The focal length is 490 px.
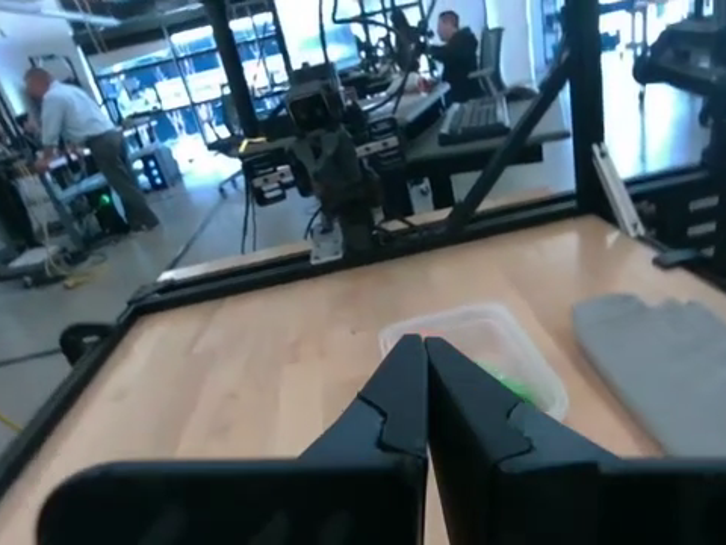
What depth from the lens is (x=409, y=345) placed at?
0.10m

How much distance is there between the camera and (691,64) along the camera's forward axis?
753 millimetres

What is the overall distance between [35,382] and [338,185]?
247.6 cm

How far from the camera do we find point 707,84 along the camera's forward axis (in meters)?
0.72

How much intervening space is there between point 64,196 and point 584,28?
4392 millimetres

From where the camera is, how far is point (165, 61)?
4562mm

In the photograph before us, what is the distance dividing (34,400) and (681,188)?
8.721ft

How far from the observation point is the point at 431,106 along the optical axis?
1.30 metres

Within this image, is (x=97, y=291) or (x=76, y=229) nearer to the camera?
(x=97, y=291)

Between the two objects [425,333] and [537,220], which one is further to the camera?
[537,220]

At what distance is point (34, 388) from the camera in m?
2.42

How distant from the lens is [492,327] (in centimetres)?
46.1

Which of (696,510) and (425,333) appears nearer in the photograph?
(696,510)

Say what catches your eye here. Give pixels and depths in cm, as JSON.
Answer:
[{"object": "person", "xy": [67, 111], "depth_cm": 377.2}]

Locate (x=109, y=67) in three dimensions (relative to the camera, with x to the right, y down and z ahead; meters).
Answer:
(-2.340, -1.898, 4.613)

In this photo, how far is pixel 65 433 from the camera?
0.53 m

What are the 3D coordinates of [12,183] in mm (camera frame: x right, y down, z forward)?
(-2811, -711, 4027)

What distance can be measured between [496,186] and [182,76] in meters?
4.46
